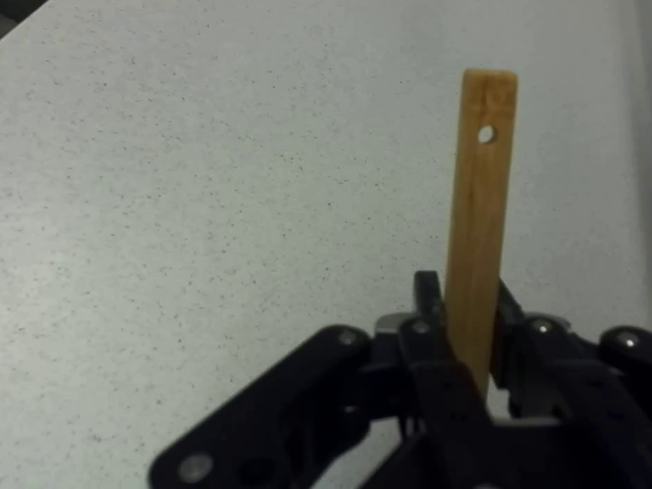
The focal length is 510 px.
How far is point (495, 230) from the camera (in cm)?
13.3
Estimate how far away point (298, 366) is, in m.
0.110
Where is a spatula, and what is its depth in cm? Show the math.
Location: (481, 195)
Edges: (449, 229), (503, 234)
Apparent size = √((503 − 449)² + (234 − 229)²) = 54 px
Physical size ≈ 1.4 cm
Distance = focal length × physical size ÷ apparent size = 510 × 1.4 ÷ 54 = 13.2 cm
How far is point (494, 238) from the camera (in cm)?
13.4
